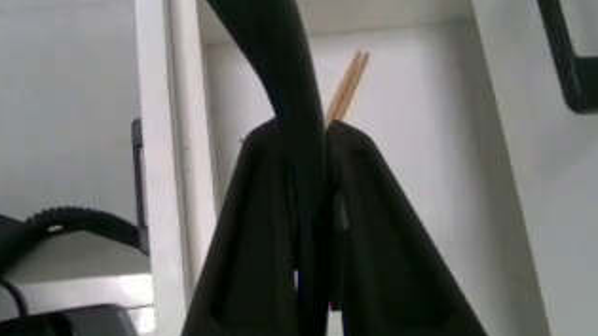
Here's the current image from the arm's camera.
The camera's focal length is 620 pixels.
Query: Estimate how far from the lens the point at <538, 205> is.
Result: It's roughly 31.9 centimeters from the lens.
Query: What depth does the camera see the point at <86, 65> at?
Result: 92.9 centimeters or so.
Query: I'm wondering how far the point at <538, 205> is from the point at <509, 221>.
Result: Roughly 20.3 centimeters.
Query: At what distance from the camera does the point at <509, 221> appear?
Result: About 51.4 centimeters.
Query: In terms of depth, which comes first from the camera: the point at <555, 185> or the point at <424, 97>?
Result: The point at <555, 185> is in front.
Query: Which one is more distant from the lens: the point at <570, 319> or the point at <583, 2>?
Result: Looks like the point at <570, 319>.
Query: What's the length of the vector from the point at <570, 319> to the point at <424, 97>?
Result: Looks like 27.3 centimeters.
